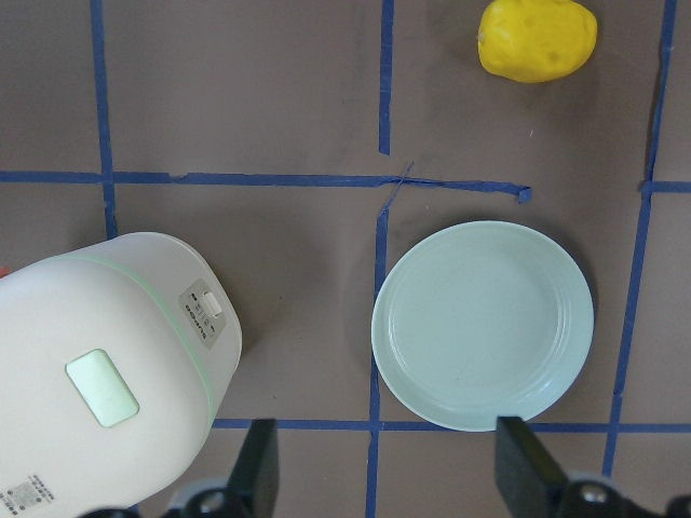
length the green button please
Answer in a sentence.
My estimate is 4.4 centimeters.
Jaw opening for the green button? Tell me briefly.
Something like 2.7 centimeters.
